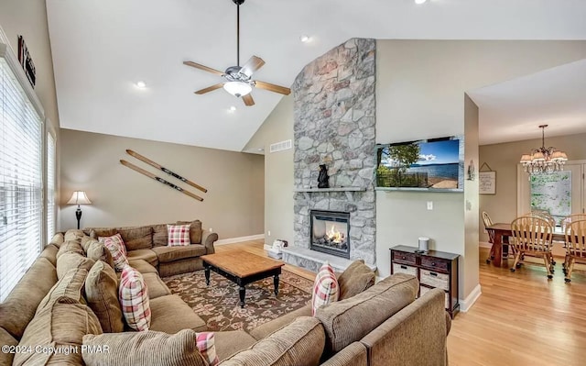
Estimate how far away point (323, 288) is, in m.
1.740
